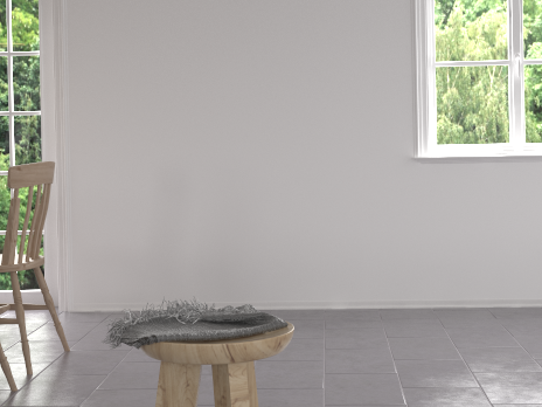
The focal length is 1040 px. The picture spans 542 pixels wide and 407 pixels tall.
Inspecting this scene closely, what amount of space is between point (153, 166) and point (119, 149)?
0.22 metres

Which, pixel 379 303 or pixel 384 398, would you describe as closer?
pixel 384 398

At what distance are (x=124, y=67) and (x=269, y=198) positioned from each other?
1.13 m

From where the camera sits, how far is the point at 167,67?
19.5 ft

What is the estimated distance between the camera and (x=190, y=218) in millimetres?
5994

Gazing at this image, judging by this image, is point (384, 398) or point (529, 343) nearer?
point (384, 398)

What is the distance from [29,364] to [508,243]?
2816 millimetres

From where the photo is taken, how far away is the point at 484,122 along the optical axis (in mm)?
6077

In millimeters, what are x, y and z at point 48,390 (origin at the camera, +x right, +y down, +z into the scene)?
(-889, 742, 4178)

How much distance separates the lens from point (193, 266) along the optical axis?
19.7 ft

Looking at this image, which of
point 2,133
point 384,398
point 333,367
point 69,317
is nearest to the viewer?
point 384,398

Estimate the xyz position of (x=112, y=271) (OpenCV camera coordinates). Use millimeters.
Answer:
(-919, 395, 6039)

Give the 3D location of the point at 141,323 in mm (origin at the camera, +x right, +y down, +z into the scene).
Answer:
(-349, 323, 2821)

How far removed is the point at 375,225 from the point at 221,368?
3.31 meters

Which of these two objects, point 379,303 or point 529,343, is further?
point 379,303

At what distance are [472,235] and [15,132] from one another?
2.77 metres

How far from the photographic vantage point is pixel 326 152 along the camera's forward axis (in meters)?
5.93

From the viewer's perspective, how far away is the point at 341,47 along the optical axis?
588cm

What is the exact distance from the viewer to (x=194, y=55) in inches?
233

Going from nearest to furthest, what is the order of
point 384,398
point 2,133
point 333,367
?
point 384,398
point 333,367
point 2,133

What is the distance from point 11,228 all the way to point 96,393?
87 centimetres

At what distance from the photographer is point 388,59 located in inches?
231

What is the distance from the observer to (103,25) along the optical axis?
5946 millimetres
